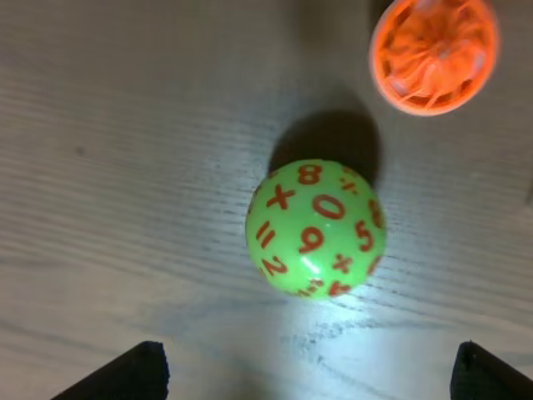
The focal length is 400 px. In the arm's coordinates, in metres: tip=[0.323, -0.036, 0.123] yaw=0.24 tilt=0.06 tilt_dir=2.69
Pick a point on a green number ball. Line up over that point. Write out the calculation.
Green number ball: at (316, 222)
Spot straight below the gripper: (307, 234)
Gap right in the image ≈ 0.003 m
Gap up in the image ≈ 0.004 m
Image right, in the arm's axes = (cos(yaw), sin(yaw)) = (cos(0.24), sin(0.24)) = (0.971, 0.238)
Image up, in the arm's axes = (-sin(yaw), cos(yaw)) = (-0.238, 0.971)
Move = gap right × image right + gap up × image up = 0.003 × (0.971, 0.238) + 0.004 × (-0.238, 0.971) = (0.002, 0.005) m
Goal = tip + move = (0.323, -0.036) + (0.002, 0.005) = (0.325, -0.031) m
Length of the move = √(0.002² + 0.005²) = 0.005 m
Lined up before moving (within 0.02 m)? 0.005 < 0.02, so yes
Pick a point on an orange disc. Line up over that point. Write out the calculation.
Orange disc: at (435, 44)
Spot straight below the gripper: (307, 234)
Gap right in the image ≈ 0.049 m
Gap up in the image ≈ 0.070 m
Image right, in the arm's axes = (cos(yaw), sin(yaw)) = (cos(0.24), sin(0.24)) = (0.971, 0.238)
Image up, in the arm's axes = (-sin(yaw), cos(yaw)) = (-0.238, 0.971)
Move = gap right × image right + gap up × image up = 0.049 × (0.971, 0.238) + 0.070 × (-0.238, 0.971) = (0.031, 0.080) m
Goal = tip + move = (0.323, -0.036) + (0.031, 0.080) = (0.354, 0.044) m
Length of the move = √(0.031² + 0.080²) = 0.086 m
Lined up before moving (within 0.02 m)? 0.086 ≥ 0.02, so no
